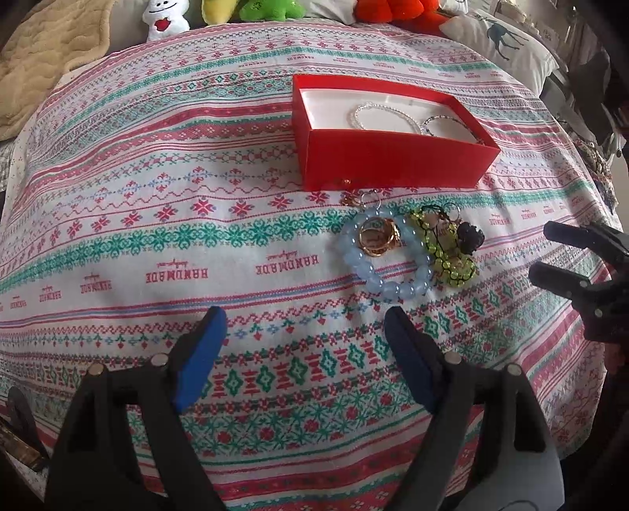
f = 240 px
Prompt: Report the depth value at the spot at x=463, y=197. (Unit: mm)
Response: Approx. 191 millimeters

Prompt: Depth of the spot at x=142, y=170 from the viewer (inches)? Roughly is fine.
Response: Approx. 6 inches

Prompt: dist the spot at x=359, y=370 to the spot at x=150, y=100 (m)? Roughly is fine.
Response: Approx. 0.33 meters

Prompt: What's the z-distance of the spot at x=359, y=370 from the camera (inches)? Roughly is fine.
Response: Approx. 5 inches

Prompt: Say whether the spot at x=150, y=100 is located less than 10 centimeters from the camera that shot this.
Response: No

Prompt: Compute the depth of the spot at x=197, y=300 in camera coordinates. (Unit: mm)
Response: Approx. 130 millimeters

